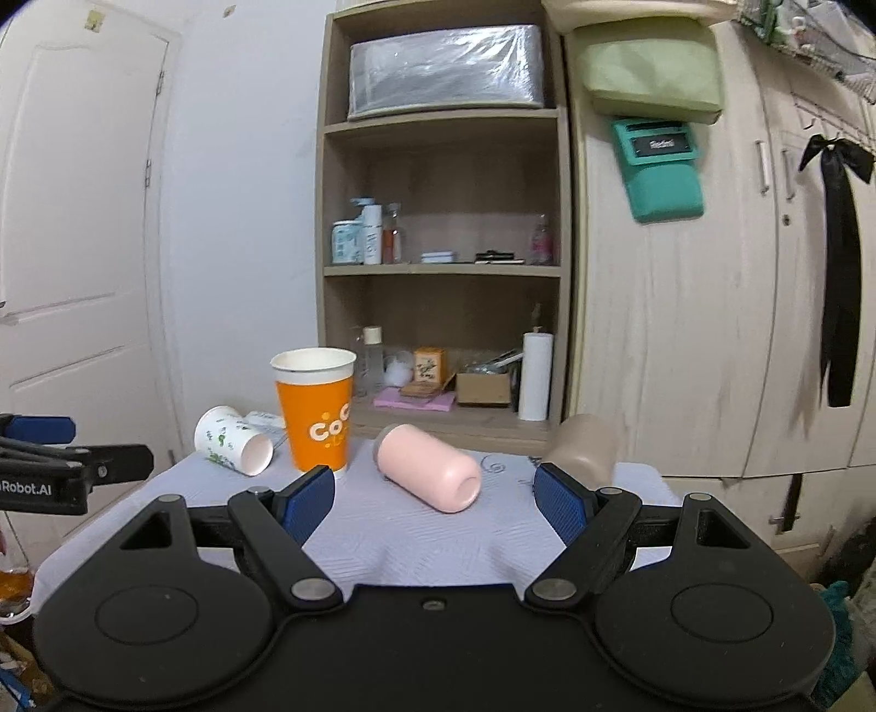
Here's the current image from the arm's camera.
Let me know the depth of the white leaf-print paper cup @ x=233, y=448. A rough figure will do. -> From the lens, the white leaf-print paper cup @ x=233, y=448 is about 41 centimetres away.
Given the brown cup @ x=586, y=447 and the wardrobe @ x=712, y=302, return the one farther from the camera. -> Between the brown cup @ x=586, y=447 and the wardrobe @ x=712, y=302, the object deeper in the scene is the wardrobe.
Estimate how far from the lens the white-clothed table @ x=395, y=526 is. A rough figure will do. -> The z-distance from the camera to the white-clothed table @ x=395, y=526 is 36 centimetres.
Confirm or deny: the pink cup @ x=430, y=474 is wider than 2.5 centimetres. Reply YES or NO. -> YES
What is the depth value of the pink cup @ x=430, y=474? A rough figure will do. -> The pink cup @ x=430, y=474 sits 37 centimetres from the camera.
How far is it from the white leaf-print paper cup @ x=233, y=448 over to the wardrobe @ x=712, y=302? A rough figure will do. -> The 3D distance between the white leaf-print paper cup @ x=233, y=448 and the wardrobe @ x=712, y=302 comes to 74 centimetres.
